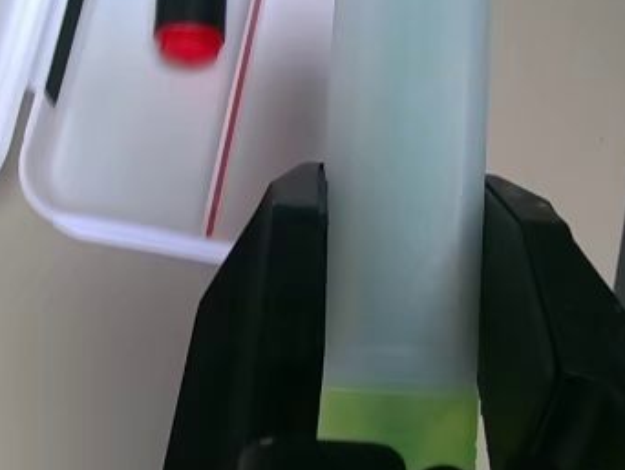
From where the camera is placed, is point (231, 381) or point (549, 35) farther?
point (549, 35)

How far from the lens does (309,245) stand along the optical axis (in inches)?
3.70

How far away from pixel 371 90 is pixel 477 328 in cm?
3.8

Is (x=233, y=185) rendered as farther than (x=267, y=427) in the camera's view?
Yes

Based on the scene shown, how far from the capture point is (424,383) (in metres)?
0.103

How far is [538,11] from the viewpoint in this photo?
19.9cm

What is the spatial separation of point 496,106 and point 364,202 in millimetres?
104

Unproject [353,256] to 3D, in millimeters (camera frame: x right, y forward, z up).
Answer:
(6, 104, -3)

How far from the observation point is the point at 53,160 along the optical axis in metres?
0.186

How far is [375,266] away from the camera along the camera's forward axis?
0.104 meters

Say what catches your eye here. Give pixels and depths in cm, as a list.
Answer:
- light-green highlighter [406,130]: 10.2 cm

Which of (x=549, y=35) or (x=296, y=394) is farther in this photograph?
(x=549, y=35)

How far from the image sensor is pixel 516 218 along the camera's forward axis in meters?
0.099

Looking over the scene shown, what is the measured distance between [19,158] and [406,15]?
0.120 m

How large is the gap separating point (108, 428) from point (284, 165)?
7.7cm

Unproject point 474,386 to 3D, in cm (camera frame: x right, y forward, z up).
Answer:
(2.3, 10.4, -2.1)

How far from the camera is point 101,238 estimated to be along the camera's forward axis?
0.606 feet

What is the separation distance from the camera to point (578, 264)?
0.305 feet
